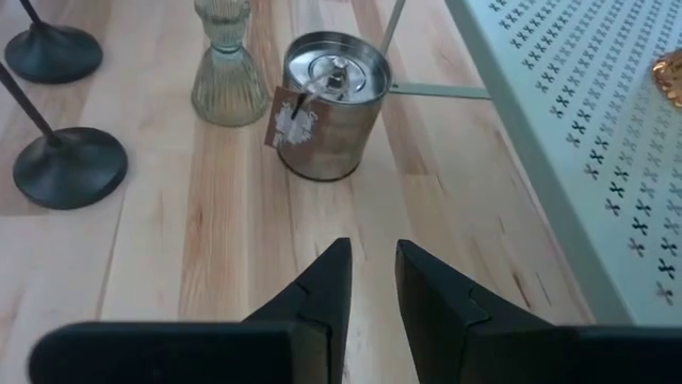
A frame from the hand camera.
Along the viewing direction, how far away is pixel (34, 287) in m? Reply in plain English.
Answer:
The depth of pixel (34, 287) is 0.209 m.
Find the depth of pixel (74, 41). Report lengths in m. Reply in plain English.
Answer:
Seen from the camera, pixel (74, 41) lies at a depth of 0.300 m.
From the camera, how far is pixel (257, 29) in m? Reply in plain English.
Answer:
The distance from the camera to pixel (257, 29) is 0.383 m.
Give me the depth of pixel (218, 317). Report lengths in m. Reply in plain English.
Answer:
From the look of it, pixel (218, 317) is 0.221 m from the camera.
